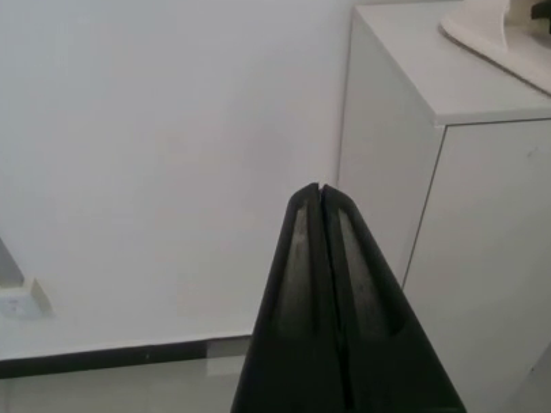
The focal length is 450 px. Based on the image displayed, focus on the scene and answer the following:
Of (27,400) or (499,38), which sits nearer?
(499,38)

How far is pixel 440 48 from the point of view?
1.217 ft

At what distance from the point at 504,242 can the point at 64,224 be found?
0.555 metres

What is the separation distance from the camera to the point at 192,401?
32.38 inches

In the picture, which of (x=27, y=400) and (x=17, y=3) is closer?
(x=17, y=3)

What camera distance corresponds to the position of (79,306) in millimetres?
743

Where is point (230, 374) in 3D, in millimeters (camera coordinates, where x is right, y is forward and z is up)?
(-88, 853, -325)

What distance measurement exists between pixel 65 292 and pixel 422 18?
0.646 metres

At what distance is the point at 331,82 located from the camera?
0.537 meters

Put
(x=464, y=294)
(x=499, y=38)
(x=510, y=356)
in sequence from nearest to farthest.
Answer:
(x=499, y=38) → (x=464, y=294) → (x=510, y=356)

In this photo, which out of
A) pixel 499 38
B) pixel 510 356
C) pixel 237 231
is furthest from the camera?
pixel 237 231

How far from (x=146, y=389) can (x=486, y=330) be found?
63.1 cm

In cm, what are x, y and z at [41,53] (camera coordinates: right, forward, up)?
(-25.1, 48.1, 16.4)

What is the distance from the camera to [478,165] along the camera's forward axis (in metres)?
0.310

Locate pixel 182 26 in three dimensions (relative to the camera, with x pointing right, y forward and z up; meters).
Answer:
(-0.099, 0.482, 0.193)

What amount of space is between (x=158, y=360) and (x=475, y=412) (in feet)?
1.861

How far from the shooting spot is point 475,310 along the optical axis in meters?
0.444

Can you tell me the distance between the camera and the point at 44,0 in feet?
1.479

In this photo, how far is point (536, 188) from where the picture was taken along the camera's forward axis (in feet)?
1.105

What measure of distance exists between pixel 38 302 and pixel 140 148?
0.337 meters

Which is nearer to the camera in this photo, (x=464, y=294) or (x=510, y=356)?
(x=464, y=294)

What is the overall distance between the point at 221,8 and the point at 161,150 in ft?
0.622

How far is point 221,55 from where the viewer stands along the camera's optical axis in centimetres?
50.5
